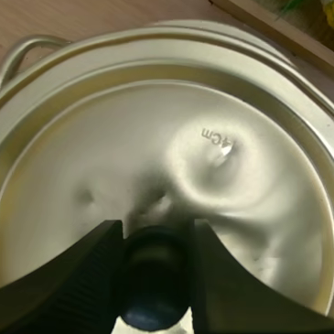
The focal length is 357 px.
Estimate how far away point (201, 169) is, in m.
0.136
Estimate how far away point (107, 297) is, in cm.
10.7
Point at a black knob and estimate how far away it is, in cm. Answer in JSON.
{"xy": [153, 293], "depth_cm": 10.9}
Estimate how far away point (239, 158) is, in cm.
13.5
